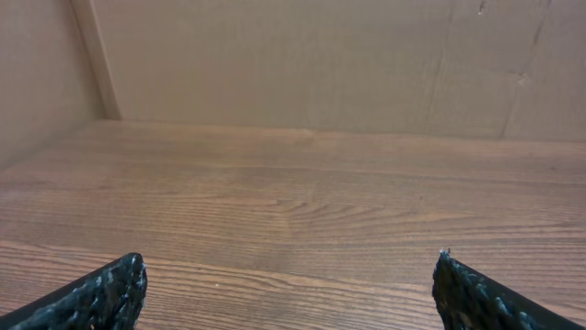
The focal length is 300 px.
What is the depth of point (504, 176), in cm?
45.8
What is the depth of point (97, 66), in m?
0.638
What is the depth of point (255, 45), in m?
0.567
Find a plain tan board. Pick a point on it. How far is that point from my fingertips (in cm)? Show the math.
Where the fingertips would meet: pixel (291, 270), depth ≈ 9.5 cm
Plain tan board: pixel (548, 118), depth ≈ 55.0 cm
Forward = object depth − fingertip depth = 55.0 − 9.5 = 45.5 cm
Right of the fingertips ≈ 47.6 cm
Down from the fingertips ≈ -12.1 cm
Straight-line distance = √(forward² + right² + down²) = √(45.5² + 47.6² + (-12.1)²) = 67.0 cm
